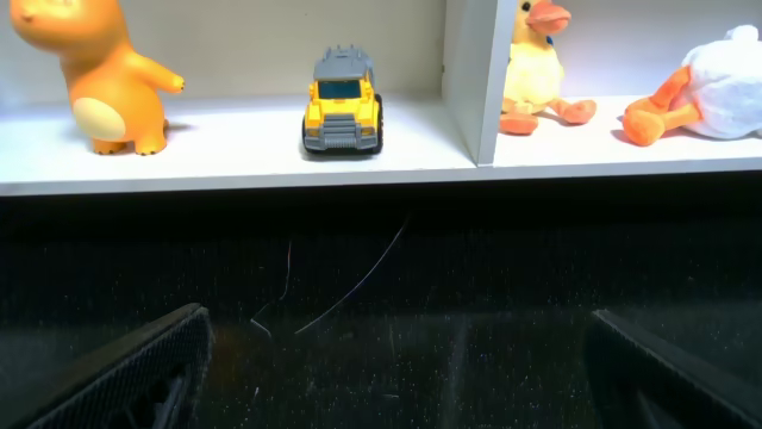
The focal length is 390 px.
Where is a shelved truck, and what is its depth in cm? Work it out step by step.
Location: (342, 100)
Edge pixels: (309, 98), (380, 100)
Apparent span = √((380 − 309)² + (100 − 98)²) = 71 px
Actual span ≈ 5.3 cm
Depth = focal length × actual span ÷ apparent span = 390 × 5.3 ÷ 71 = 29.1 cm
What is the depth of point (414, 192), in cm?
45.5
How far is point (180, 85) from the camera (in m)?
0.323
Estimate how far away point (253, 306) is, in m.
0.312
